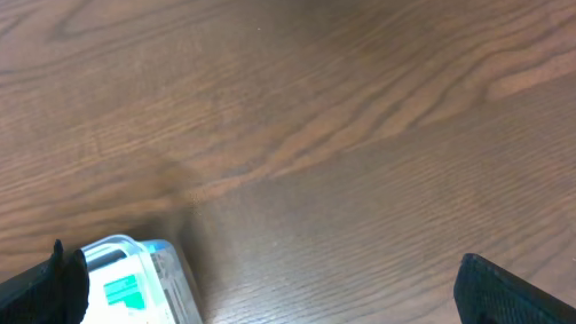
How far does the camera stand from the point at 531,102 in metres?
0.356

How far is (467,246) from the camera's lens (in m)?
0.350

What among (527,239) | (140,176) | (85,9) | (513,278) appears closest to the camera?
(513,278)

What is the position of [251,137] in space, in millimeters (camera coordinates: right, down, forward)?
(-38, -25, 379)

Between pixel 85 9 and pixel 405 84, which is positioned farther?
pixel 85 9

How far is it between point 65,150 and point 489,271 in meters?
0.426

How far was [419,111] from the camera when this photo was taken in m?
0.365

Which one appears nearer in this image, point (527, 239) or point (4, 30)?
point (527, 239)

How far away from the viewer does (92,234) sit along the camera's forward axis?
0.384 meters

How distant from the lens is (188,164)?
382mm

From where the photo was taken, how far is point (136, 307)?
314 millimetres

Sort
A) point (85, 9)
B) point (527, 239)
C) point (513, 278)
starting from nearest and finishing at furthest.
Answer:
1. point (513, 278)
2. point (527, 239)
3. point (85, 9)

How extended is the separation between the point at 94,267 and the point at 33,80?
239mm

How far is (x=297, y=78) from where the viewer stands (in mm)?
380

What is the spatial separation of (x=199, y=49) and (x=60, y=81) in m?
0.167

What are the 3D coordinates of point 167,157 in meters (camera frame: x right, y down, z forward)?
(-0.126, -0.005, 0.385)

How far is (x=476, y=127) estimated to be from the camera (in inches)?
14.12

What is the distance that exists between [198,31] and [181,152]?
134 millimetres

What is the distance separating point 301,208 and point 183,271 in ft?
0.422

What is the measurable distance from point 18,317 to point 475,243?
0.361m

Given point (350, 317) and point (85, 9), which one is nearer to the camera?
point (350, 317)

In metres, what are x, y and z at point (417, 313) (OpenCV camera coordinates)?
(0.117, 0.137, 0.348)

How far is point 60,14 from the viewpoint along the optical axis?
41.4 centimetres
